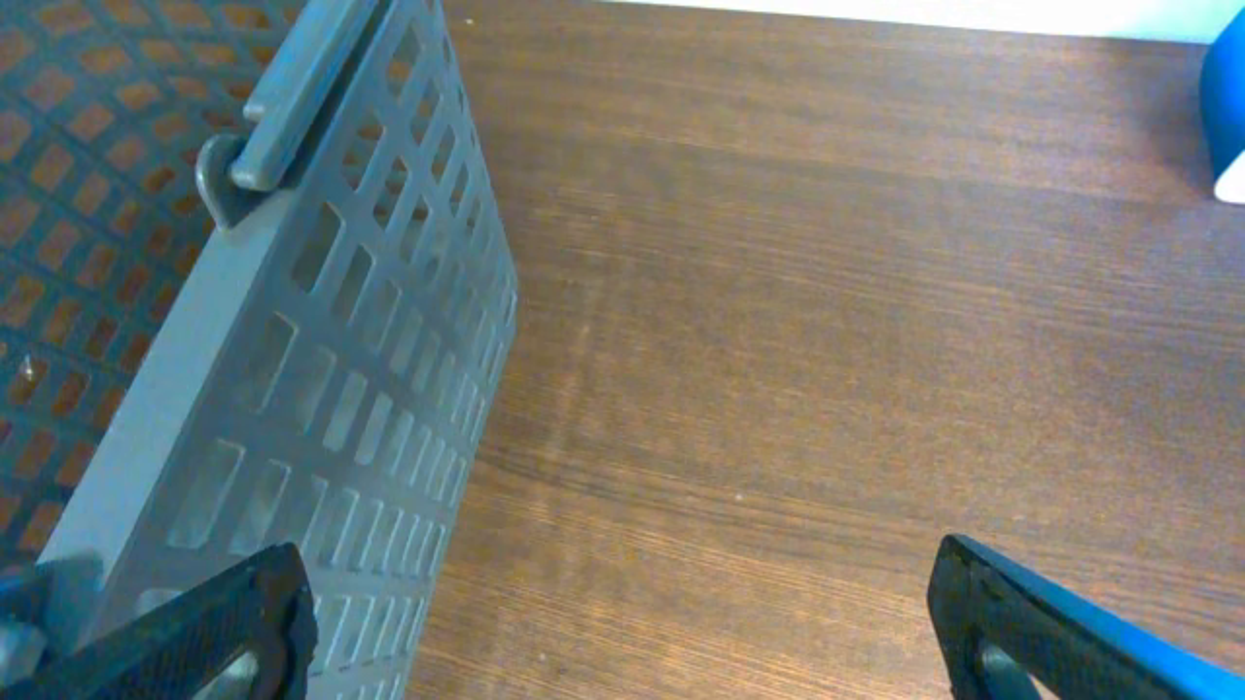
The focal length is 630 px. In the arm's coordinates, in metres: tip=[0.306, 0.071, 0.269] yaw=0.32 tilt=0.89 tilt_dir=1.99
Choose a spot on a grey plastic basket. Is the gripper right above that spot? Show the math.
Grey plastic basket: at (296, 426)
Going straight down, the gripper lands at: (685, 623)
Gap right in the image ≈ -0.108 m
Gap up in the image ≈ 0.049 m
Image right, in the arm's axes = (cos(yaw), sin(yaw)) = (cos(0.32), sin(0.32)) = (0.949, 0.315)
Image up, in the arm's axes = (-sin(yaw), cos(yaw)) = (-0.315, 0.949)
Move = gap right × image right + gap up × image up = -0.108 × (0.949, 0.315) + 0.049 × (-0.315, 0.949) = (-0.118, 0.012) m
Goal = tip + move = (0.306, 0.071) + (-0.118, 0.012) = (0.188, 0.083) m
Distance to move = √((-0.118)² + 0.012²) = 0.119 m
Lined up (within 0.02 m)? 0.119 ≥ 0.02, so no
